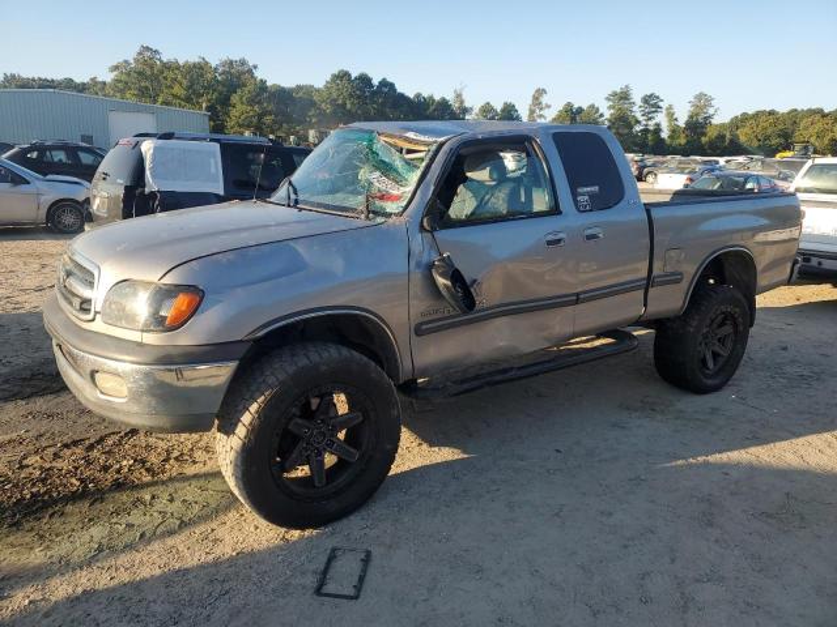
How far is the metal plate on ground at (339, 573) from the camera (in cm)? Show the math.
Endpoints: (349, 547), (334, 599)
Physical size ~ 23.9 cm
Apparent size = sqrt((349 - 334)**2 + (599 - 547)**2) = 54 px
Focal length ~ 630 px
Distance from the camera = focal length * physical size / apparent size = 630 * 23.9 / 54 = 278.8 cm
